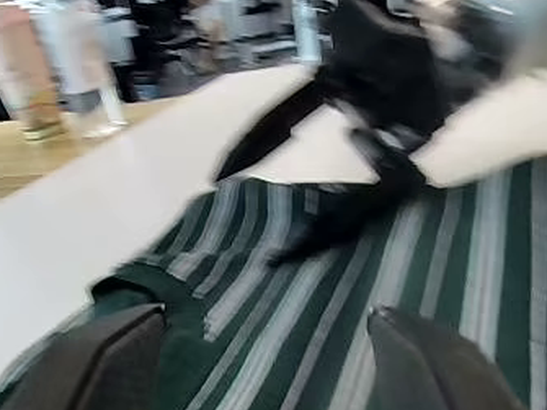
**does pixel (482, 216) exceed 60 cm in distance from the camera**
No

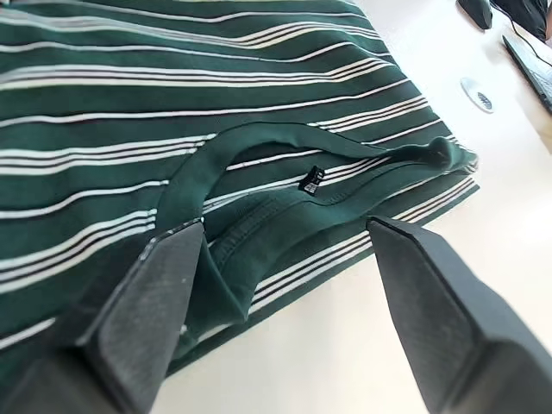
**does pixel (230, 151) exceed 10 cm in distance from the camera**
Yes

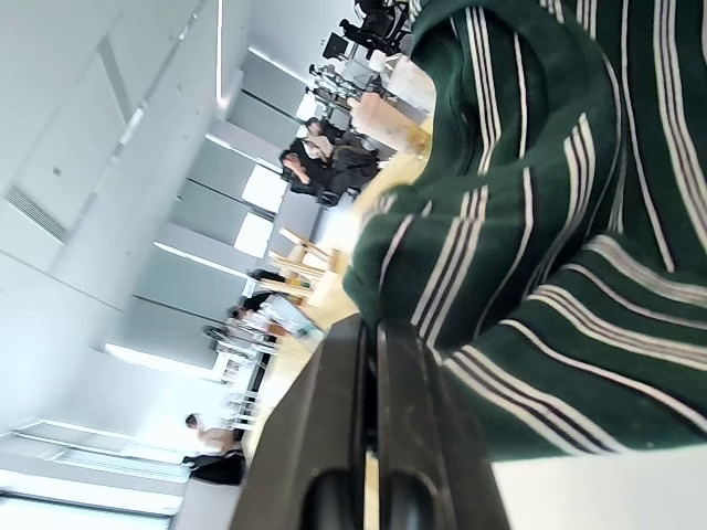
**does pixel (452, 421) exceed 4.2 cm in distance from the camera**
Yes

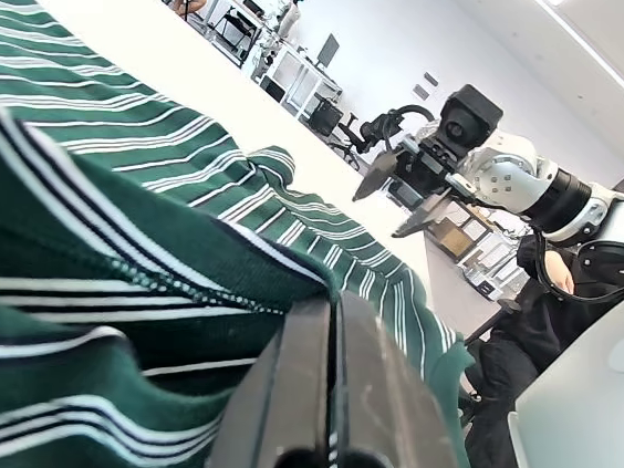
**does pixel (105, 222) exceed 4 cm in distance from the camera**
Yes

